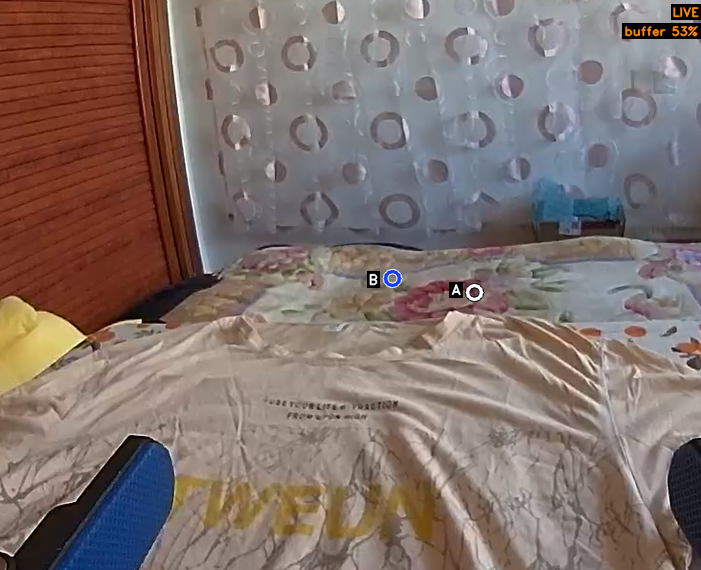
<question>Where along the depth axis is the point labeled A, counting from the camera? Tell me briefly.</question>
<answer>1.3 m from the camera.</answer>
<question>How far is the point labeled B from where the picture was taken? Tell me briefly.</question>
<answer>The depth is 1.4 m.</answer>
